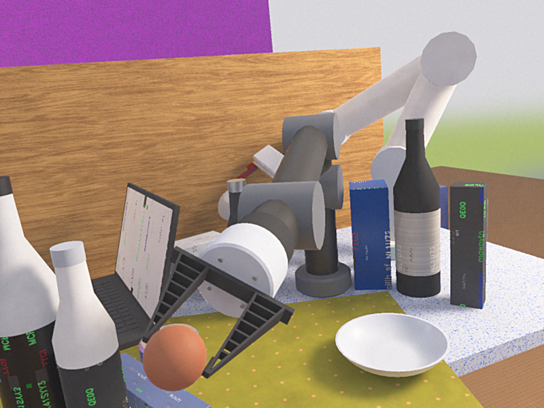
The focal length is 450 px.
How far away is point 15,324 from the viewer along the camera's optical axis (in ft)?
1.434

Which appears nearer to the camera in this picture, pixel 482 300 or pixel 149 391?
pixel 149 391

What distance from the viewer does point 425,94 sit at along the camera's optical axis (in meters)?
0.875

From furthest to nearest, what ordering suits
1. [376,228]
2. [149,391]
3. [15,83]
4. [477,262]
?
[15,83] → [376,228] → [477,262] → [149,391]

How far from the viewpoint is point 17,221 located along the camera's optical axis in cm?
45.1

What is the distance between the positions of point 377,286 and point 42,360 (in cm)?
55.5

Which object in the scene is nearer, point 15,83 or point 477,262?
point 477,262

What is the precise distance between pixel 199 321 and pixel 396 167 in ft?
1.596

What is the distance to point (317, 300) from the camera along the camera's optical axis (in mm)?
793

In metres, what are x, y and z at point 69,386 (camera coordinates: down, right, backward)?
(0.180, -0.199, -0.441)

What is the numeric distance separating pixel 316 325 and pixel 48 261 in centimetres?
67.4

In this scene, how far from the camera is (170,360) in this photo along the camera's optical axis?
286 millimetres

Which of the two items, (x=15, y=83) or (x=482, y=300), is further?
(x=15, y=83)

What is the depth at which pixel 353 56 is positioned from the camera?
1.235 meters

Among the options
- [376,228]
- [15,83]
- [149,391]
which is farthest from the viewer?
[15,83]

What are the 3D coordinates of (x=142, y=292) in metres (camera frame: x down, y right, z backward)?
(0.157, -0.229, -0.794)

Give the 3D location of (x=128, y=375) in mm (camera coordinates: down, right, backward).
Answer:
(211, -176, -552)

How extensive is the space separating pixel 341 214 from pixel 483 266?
63.1cm

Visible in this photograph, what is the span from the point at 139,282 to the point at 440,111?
66.4 centimetres

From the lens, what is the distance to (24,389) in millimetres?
451

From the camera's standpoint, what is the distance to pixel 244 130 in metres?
1.156

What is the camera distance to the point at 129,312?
787mm

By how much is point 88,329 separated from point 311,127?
1.503 ft
